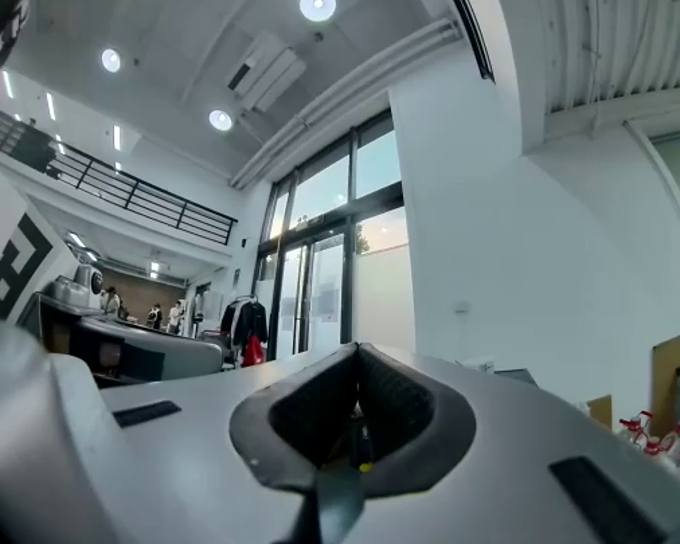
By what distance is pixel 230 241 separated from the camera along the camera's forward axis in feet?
16.565

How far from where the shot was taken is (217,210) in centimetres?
483.7

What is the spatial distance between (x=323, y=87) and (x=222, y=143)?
10.982 feet

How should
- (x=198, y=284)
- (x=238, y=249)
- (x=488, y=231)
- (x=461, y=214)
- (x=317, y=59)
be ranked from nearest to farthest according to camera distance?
(x=488, y=231), (x=461, y=214), (x=317, y=59), (x=238, y=249), (x=198, y=284)

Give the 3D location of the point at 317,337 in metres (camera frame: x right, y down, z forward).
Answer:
(-0.299, 0.878, 2.690)

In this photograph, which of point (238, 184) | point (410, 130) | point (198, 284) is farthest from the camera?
point (198, 284)

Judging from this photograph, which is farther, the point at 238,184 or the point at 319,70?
the point at 238,184

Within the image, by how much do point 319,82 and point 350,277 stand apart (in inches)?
152.67

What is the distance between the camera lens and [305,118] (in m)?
3.299

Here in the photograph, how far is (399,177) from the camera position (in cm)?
230.8

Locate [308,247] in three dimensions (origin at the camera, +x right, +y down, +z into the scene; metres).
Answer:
(-0.503, -0.377, 3.191)

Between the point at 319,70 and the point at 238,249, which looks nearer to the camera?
the point at 319,70

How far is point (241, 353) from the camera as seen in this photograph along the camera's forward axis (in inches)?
118.09

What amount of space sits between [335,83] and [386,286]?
3.359m

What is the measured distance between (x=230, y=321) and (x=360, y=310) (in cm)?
233.8

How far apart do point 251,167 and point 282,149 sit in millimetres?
1104

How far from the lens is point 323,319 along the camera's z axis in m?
2.676

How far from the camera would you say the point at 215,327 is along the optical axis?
13.888 ft

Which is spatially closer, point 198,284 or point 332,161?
point 332,161

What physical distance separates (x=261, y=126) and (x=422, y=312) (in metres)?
5.275

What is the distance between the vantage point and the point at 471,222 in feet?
4.473

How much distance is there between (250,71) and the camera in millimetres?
2634

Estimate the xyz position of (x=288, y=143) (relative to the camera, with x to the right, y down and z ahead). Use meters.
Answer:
(-1.201, -2.810, 3.913)
